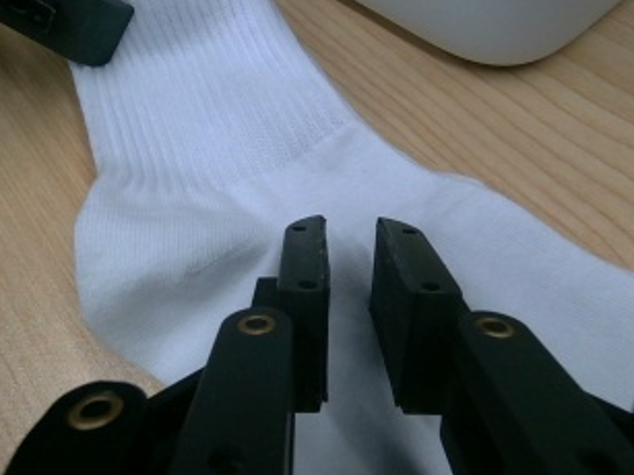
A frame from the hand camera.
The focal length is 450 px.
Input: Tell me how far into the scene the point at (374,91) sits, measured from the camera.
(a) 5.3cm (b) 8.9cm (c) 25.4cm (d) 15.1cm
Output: d
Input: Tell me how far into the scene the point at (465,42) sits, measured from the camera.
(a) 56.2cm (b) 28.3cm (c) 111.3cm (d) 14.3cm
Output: d
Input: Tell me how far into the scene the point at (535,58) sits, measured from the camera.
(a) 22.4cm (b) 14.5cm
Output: b
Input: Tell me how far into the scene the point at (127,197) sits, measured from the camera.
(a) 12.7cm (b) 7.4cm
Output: a
